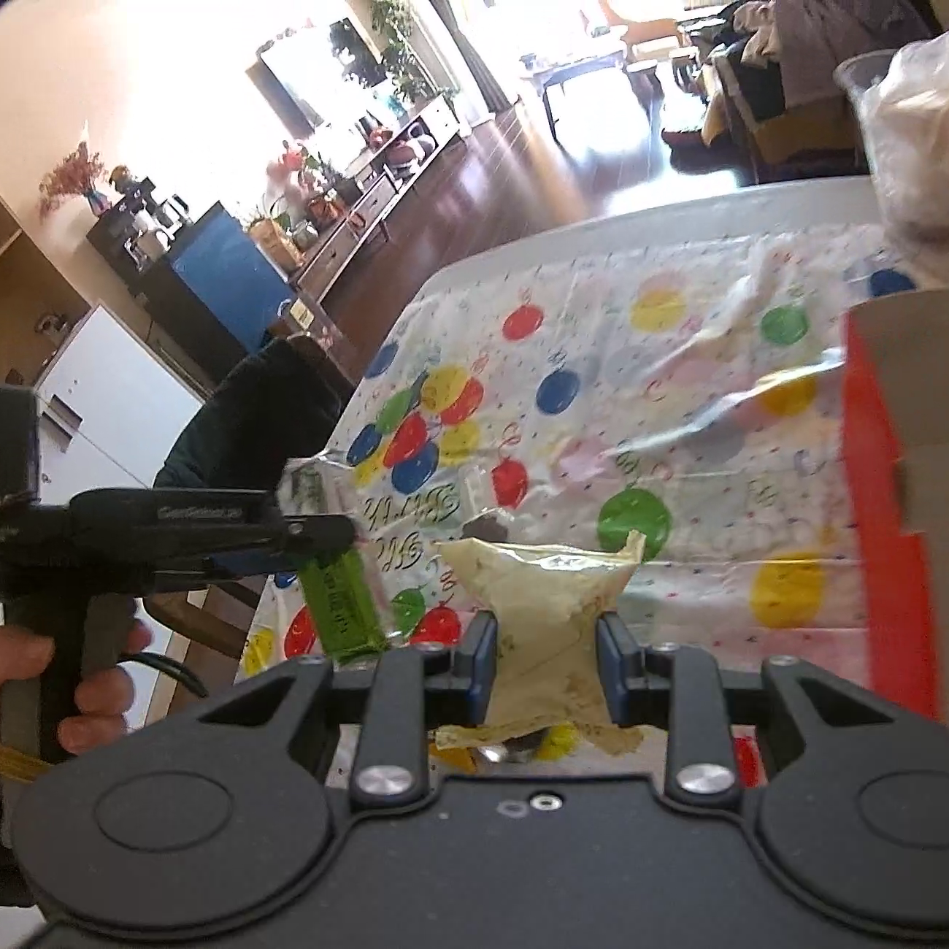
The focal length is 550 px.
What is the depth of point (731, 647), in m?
0.260
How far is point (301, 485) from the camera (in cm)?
26.6
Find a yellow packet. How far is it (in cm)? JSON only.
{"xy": [544, 594], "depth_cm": 13.7}
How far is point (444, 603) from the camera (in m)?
0.349
